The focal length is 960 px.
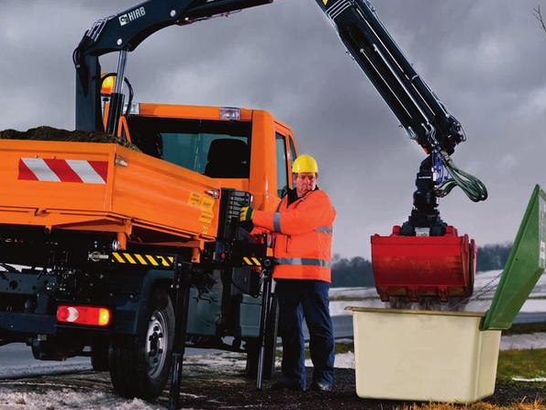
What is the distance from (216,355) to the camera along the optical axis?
1672 centimetres

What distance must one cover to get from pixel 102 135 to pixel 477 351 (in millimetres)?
3675

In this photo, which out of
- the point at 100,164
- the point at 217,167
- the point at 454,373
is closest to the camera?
the point at 100,164

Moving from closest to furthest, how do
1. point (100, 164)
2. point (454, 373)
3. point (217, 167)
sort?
1. point (100, 164)
2. point (454, 373)
3. point (217, 167)

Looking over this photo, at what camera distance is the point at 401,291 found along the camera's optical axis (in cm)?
1070

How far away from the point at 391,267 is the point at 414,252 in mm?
305

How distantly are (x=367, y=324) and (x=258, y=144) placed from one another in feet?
8.84

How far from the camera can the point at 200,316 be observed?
371 inches

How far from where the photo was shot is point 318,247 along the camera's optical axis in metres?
9.13

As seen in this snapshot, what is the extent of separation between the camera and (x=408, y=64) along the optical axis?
39.5 ft

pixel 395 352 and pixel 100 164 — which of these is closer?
pixel 100 164

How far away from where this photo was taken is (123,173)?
6971 mm

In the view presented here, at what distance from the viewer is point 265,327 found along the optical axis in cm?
975

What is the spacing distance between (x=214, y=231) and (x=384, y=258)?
250cm

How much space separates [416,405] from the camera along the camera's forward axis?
8056mm

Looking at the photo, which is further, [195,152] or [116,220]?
[195,152]

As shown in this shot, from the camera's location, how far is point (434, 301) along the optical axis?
425 inches

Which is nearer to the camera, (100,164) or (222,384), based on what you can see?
(100,164)

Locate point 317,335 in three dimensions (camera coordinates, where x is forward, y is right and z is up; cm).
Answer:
(943, 44, -127)

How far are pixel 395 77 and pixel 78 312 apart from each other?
5991mm

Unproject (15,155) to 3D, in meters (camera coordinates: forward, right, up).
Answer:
(7.16, -1.90, 0.36)

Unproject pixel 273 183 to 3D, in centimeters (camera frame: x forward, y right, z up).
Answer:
(1047, 0, 23)

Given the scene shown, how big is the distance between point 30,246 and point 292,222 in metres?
2.44
